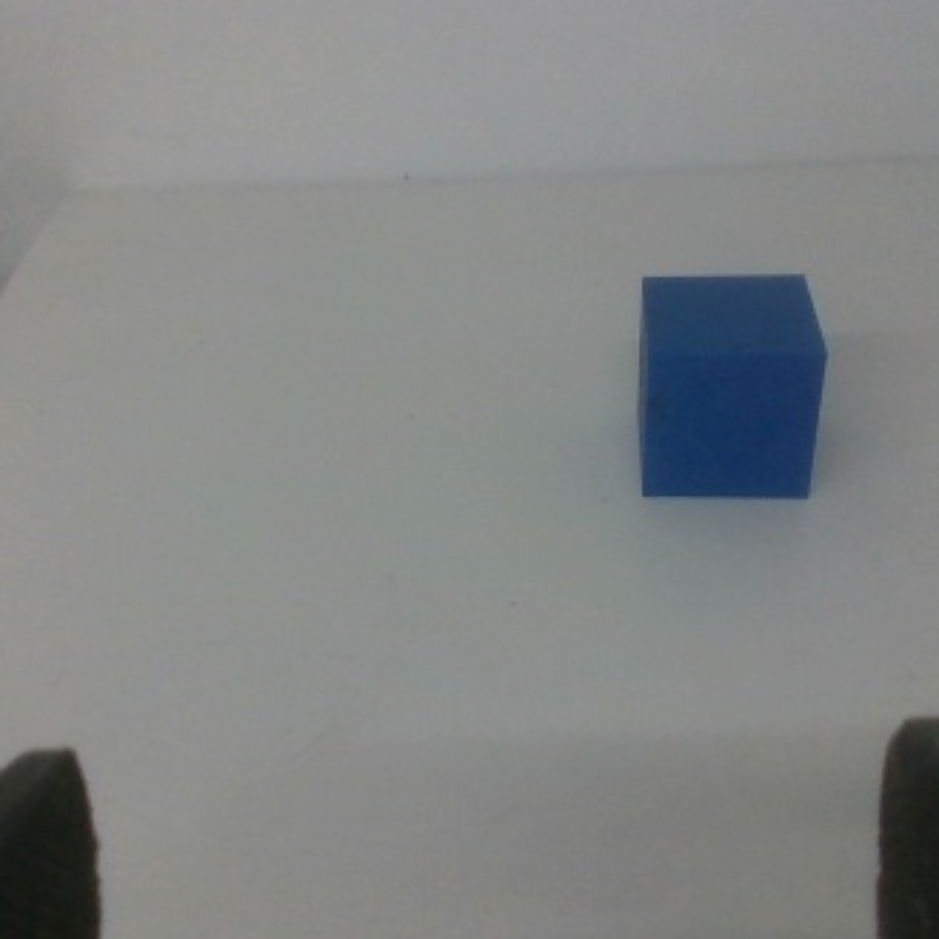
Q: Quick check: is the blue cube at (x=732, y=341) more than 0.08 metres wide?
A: No
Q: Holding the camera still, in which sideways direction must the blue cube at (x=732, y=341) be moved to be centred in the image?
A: Left
